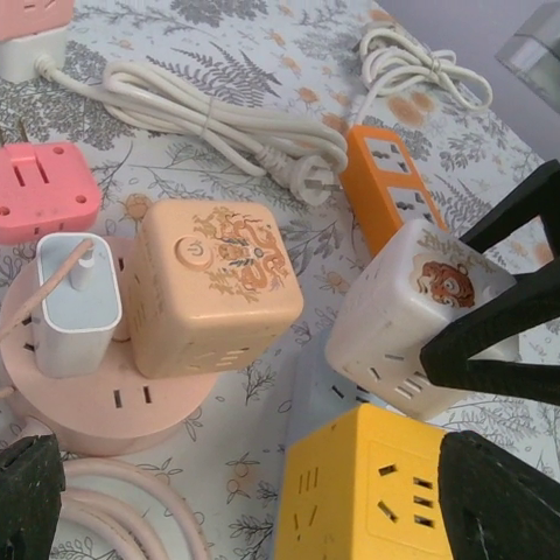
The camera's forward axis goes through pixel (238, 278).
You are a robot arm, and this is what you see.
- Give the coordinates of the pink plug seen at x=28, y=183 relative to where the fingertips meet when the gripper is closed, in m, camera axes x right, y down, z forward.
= (-0.113, -0.085, 0.171)
